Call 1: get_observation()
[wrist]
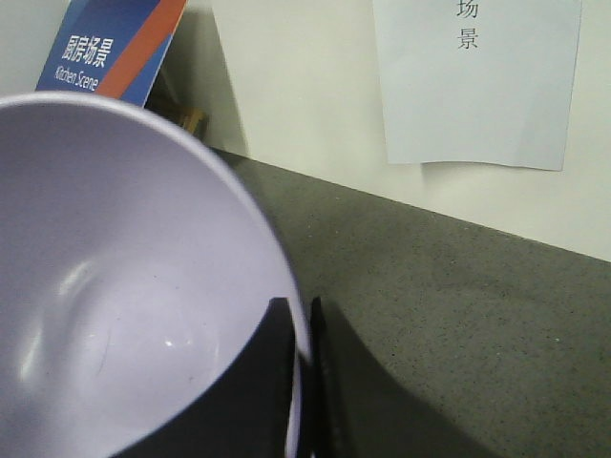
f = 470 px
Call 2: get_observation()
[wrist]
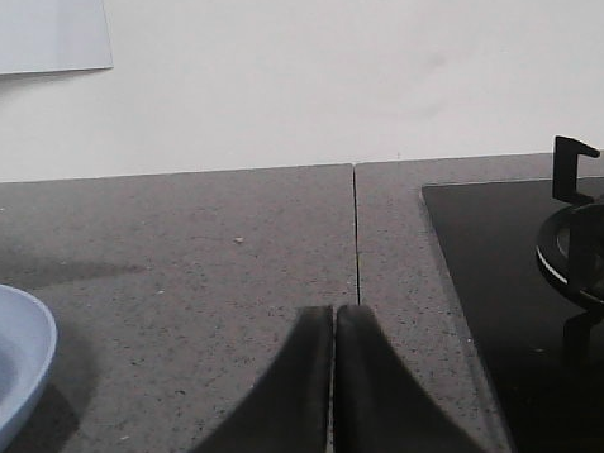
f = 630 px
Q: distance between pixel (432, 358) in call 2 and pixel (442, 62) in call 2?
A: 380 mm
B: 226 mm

A: 380 mm

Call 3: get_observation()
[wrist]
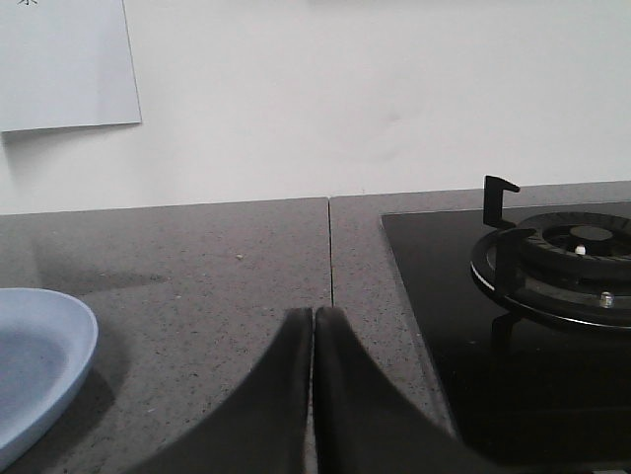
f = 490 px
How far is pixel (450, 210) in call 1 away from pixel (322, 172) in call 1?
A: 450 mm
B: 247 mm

B: 247 mm

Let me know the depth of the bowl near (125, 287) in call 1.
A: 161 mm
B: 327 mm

A: 161 mm

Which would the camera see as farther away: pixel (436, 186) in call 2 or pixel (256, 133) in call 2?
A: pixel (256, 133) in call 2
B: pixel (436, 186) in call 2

A: pixel (256, 133) in call 2

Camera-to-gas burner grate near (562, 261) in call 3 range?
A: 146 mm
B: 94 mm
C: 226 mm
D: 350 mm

D: 350 mm

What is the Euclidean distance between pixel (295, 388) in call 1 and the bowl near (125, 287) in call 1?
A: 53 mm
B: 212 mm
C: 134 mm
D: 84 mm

D: 84 mm

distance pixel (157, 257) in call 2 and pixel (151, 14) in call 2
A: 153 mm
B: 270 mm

B: 270 mm

